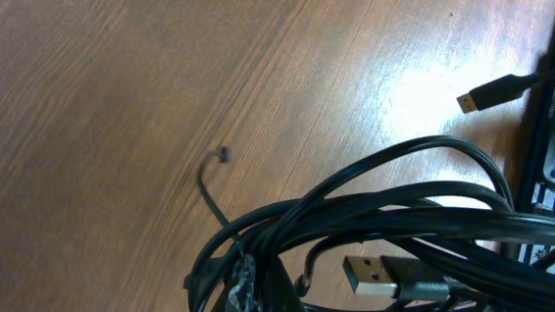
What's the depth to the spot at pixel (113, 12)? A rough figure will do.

roughly 338 mm

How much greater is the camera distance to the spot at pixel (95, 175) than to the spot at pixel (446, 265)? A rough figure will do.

roughly 199 mm

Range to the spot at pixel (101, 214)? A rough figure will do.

roughly 294 mm

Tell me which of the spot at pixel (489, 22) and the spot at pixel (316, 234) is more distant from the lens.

the spot at pixel (489, 22)

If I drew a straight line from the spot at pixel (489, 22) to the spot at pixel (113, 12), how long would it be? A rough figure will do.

roughly 466 mm

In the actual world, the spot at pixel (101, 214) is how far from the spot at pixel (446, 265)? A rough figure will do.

roughly 293 mm

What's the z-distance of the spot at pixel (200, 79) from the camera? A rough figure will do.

roughly 339 mm

